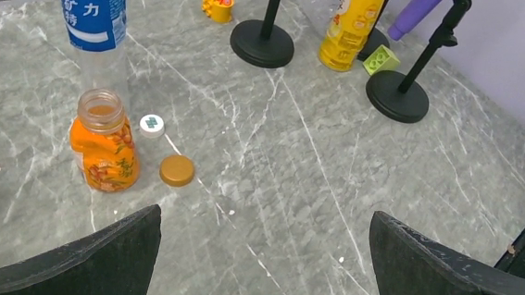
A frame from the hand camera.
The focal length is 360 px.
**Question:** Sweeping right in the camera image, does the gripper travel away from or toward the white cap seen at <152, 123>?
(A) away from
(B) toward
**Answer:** A

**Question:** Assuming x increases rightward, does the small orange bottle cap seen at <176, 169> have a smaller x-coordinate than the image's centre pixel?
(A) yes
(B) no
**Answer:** A

